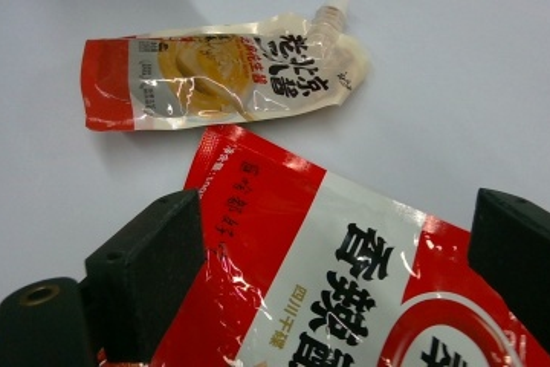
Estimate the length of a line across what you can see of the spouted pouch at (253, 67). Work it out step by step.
Real size: about 16.3 cm
Opposite edges: (82, 95), (363, 50)
Size in pixels = sqrt((363 - 82)^2 + (95 - 50)^2) = 285 px
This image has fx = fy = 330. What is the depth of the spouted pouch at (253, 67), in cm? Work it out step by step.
Depth = focal length * real size / size in pixels = 330 * 16.3 / 285 = 18.9 cm
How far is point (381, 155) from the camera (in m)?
0.192
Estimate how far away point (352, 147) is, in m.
0.193
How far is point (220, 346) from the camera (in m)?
0.123
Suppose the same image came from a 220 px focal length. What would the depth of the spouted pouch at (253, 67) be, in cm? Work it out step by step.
Depth = focal length * real size / size in pixels = 220 * 16.3 / 285 = 12.6 cm
